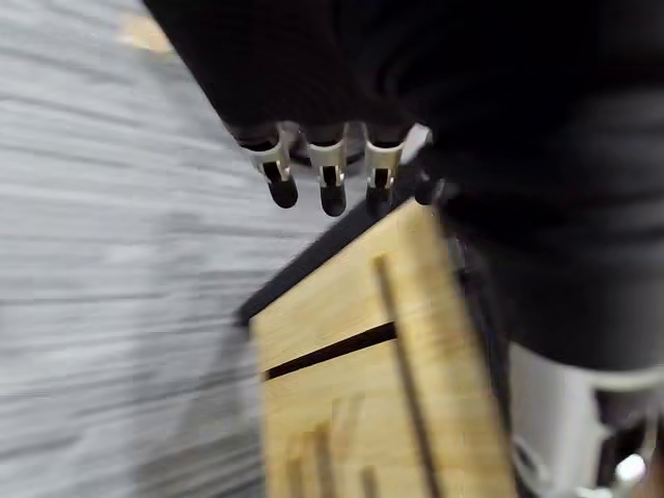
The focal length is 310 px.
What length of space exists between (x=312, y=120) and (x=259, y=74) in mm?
16

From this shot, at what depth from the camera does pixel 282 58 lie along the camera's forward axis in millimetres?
63

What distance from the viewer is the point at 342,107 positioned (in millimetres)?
75

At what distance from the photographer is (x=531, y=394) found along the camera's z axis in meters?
0.06

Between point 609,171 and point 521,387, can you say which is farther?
point 521,387

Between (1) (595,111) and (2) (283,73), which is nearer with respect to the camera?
(1) (595,111)

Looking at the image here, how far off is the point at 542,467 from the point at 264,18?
10.2 cm

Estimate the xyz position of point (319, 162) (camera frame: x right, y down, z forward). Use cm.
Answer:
(-1.1, -4.7, 15.2)

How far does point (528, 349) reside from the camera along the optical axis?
0.202 feet

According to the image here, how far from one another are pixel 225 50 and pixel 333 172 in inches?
3.97

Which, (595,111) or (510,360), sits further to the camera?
(510,360)

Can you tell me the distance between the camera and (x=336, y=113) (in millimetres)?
78

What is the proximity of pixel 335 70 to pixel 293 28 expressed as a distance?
11 mm

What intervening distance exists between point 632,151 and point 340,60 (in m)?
0.05

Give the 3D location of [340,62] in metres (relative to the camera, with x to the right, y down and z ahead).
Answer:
(0.000, -0.039, 0.062)

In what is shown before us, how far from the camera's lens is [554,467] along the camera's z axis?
6.3 centimetres

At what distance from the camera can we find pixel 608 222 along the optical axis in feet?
0.15

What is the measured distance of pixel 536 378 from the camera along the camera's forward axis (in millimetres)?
61

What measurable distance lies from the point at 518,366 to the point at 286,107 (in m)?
0.08

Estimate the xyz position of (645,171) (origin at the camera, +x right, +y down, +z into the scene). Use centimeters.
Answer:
(4.2, -1.2, 4.3)

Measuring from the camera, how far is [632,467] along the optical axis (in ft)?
0.21
